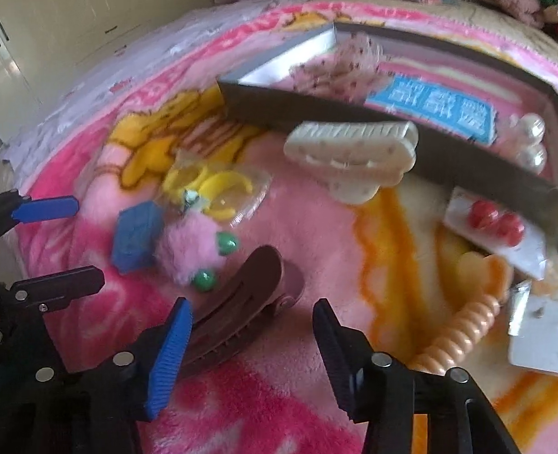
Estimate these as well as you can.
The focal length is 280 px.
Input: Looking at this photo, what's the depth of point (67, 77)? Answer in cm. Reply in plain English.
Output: In camera coordinates, point (67, 77) has a depth of 139.1cm.
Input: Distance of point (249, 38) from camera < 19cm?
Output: no
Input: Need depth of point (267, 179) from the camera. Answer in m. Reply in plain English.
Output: The range from the camera to point (267, 179) is 0.178m.
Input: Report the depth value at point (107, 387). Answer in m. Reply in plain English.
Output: Point (107, 387) has a depth from the camera of 0.056m.
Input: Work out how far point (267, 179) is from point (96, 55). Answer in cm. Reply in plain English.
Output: In the real scene, point (267, 179) and point (96, 55) are separated by 231.7cm, point to point.
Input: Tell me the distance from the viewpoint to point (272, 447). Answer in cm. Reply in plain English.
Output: The distance between the lens and point (272, 447) is 9.4cm.
